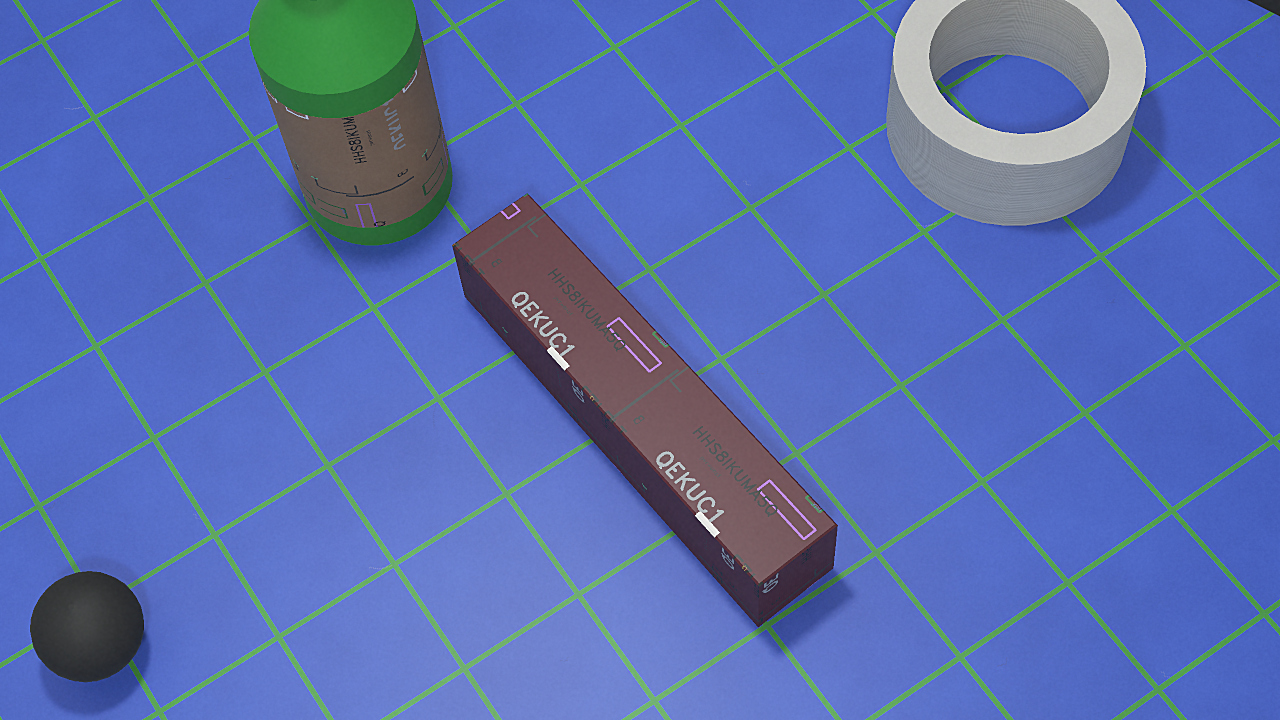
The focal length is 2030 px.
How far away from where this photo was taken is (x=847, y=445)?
835 mm

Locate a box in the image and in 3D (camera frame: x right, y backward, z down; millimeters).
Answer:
(647,410), at (3, -797, 20)

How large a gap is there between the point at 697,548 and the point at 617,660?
2.13 inches

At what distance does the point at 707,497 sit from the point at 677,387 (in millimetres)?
49

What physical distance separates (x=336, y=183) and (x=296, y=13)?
93mm

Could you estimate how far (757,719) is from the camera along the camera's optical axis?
783 mm

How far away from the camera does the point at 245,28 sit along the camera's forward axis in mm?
950

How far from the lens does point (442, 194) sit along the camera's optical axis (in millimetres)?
891

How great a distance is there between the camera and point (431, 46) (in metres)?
0.940

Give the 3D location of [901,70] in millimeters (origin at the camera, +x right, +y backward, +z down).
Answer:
(111, -863, -123)

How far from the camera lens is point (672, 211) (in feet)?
2.926

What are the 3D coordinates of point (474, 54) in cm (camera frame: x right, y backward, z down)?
(-7.6, -93.7, -14.1)

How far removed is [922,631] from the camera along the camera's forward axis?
79.6 cm

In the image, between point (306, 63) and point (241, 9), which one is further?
point (241, 9)

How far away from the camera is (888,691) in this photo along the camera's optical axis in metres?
0.785

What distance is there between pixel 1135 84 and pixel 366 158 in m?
0.323

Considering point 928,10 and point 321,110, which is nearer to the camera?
point 321,110

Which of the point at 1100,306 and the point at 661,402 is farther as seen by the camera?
the point at 1100,306
